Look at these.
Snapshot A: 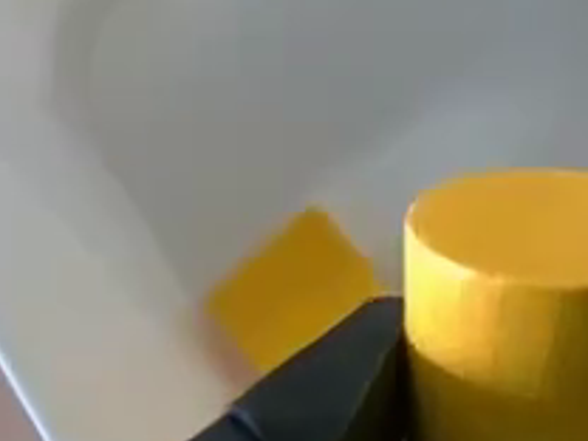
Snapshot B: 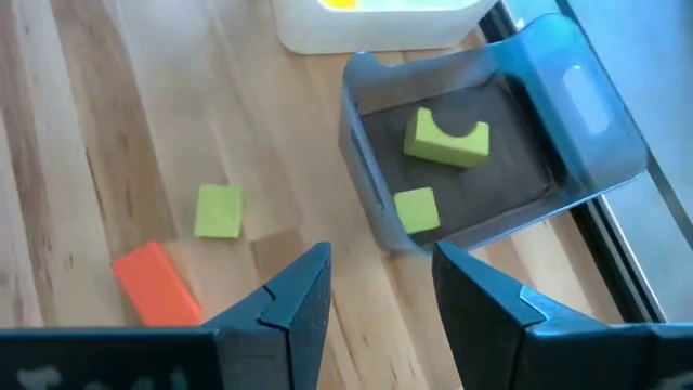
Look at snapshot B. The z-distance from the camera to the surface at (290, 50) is 11.8 inches.
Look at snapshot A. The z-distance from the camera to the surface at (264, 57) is 8.1 inches.
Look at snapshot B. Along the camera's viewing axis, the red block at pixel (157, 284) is 8.9 inches out.
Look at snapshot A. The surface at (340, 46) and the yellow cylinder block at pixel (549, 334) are 5.3 inches apart.
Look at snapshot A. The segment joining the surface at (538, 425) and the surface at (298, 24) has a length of 5.5 inches.
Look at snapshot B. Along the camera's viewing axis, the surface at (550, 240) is 12.1 inches out.
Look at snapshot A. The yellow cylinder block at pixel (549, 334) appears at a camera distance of 3.1 inches.
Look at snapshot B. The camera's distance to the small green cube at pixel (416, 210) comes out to 10.1 inches.
